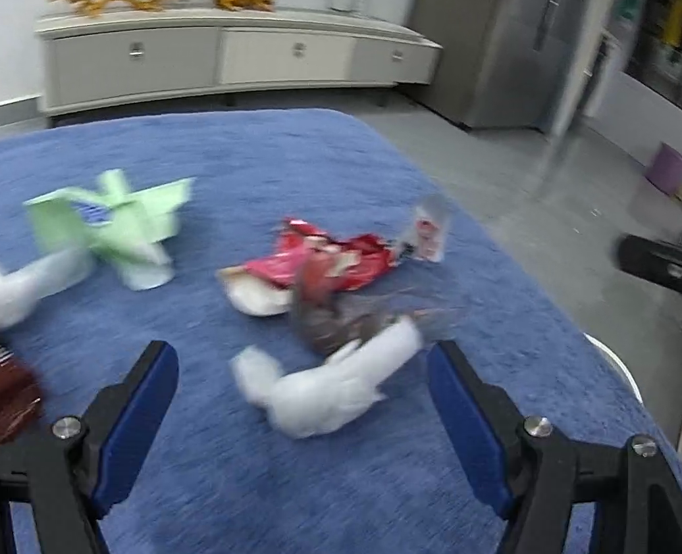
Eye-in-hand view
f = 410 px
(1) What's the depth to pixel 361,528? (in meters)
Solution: 0.146m
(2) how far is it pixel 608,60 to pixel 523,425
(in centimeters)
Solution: 391.6cm
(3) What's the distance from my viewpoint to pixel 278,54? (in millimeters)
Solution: 1348mm
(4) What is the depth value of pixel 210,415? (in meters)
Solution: 0.167m
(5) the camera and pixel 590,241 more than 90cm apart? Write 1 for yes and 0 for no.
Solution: 1
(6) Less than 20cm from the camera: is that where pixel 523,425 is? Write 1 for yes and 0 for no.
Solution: 1
